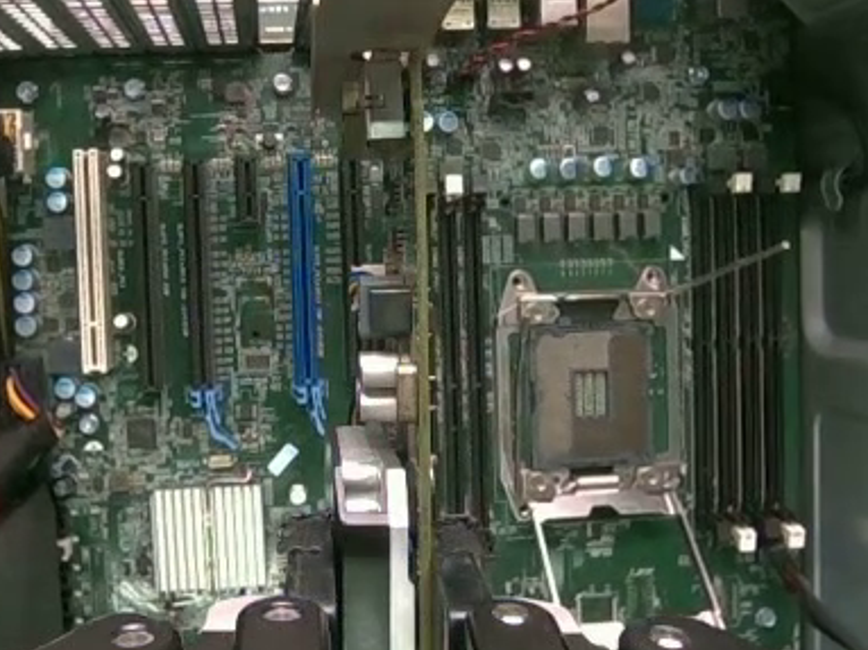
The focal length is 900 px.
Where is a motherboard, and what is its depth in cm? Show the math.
Position in the image: (216, 266)
Edges: (14, 325), (796, 318)
Apparent span = √((796 − 14)² + (325 − 318)²) = 782 px
True span ≈ 31.8 cm
Distance = focal length × true span / apparent span = 900 × 31.8 / 782 = 36.6 cm
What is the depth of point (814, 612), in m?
0.346
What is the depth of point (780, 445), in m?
0.370
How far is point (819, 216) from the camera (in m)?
0.360
